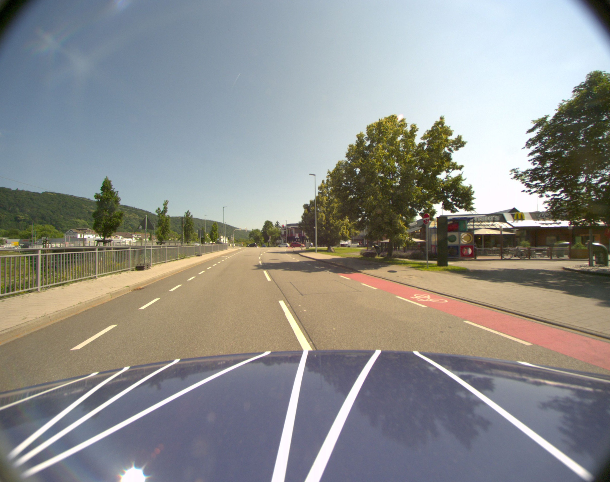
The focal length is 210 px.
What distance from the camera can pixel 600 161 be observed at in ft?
30.2

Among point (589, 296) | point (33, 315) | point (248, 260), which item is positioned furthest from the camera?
point (248, 260)

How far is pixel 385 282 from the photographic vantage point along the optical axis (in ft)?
29.7

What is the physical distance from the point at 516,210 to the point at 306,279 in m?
33.8

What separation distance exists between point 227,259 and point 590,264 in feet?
97.0

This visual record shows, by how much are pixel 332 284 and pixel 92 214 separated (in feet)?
43.9

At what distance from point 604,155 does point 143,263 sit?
25442 mm

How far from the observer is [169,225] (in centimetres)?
1911

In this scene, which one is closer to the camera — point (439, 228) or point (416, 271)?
point (416, 271)

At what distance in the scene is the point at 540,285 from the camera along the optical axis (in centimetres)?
822

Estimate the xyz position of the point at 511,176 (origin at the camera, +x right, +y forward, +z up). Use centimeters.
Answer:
(1171, 1220, 381)

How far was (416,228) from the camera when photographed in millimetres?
31554

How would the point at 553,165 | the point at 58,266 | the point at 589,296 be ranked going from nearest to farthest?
the point at 589,296 → the point at 58,266 → the point at 553,165

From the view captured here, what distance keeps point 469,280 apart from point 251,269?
36.1ft

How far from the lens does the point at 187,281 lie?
973cm

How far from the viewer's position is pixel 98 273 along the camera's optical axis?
9081 millimetres

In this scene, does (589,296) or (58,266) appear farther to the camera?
(58,266)

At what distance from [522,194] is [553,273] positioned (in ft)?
15.2

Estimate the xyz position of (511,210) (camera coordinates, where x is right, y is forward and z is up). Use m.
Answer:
(27.00, 28.18, 4.28)

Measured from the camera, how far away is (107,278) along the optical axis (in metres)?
9.86

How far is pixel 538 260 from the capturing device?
59.4 feet

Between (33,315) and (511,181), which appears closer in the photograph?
(33,315)

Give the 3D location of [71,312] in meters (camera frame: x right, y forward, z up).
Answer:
(-5.68, 5.18, -1.66)
